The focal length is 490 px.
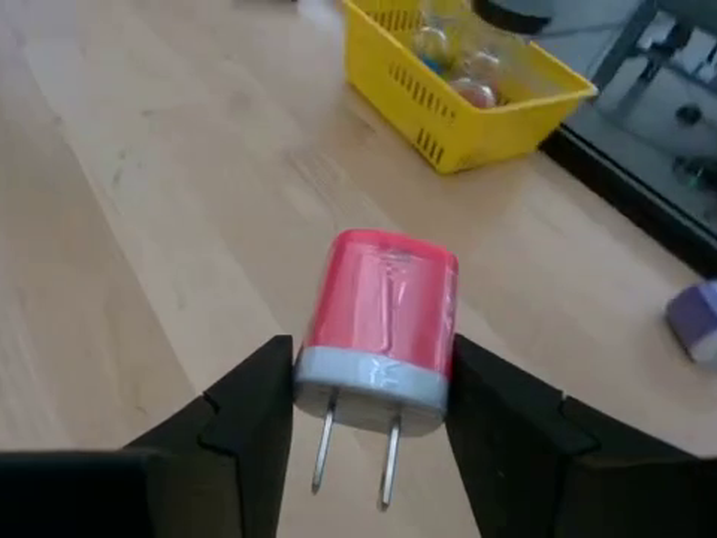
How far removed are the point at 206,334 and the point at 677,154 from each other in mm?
2560

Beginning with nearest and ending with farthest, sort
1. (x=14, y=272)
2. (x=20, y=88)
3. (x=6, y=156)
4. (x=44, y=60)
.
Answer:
(x=14, y=272) → (x=6, y=156) → (x=20, y=88) → (x=44, y=60)

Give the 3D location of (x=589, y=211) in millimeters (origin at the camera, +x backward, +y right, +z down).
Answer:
(-336, 153, -38)

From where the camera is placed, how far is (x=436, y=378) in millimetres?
89

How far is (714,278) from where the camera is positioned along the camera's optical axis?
0.31 meters

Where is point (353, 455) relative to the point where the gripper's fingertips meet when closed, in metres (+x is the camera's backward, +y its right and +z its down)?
(-0.079, -0.003, 0.054)

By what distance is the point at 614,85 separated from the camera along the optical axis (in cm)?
257.2

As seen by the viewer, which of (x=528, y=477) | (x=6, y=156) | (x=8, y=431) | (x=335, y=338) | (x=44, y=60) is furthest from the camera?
(x=44, y=60)

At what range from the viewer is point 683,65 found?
2414 mm

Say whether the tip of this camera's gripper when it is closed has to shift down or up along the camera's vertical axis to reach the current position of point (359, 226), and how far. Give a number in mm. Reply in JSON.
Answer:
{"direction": "up", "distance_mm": 42}

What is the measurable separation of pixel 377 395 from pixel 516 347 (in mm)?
176

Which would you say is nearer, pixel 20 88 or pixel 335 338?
pixel 335 338

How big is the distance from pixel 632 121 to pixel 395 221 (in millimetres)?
2510

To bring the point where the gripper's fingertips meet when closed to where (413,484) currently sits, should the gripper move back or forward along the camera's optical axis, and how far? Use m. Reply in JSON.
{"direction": "forward", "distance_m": 0.077}

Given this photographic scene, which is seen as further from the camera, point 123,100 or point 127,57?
point 127,57

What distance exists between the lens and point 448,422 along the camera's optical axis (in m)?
0.10

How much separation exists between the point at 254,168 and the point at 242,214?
0.04 m

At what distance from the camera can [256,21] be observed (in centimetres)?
40.7

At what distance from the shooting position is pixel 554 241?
307mm

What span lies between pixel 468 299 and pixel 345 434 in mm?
102

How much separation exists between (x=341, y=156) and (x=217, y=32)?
0.563 ft

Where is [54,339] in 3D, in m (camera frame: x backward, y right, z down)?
(-0.186, -0.124, 0.029)

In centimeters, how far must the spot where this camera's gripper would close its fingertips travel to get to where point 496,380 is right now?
3.5

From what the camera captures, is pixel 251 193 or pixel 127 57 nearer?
pixel 251 193

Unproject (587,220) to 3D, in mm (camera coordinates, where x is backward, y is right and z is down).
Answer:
(-330, 149, -32)

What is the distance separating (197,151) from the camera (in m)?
0.28

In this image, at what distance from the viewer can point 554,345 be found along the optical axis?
0.824 ft
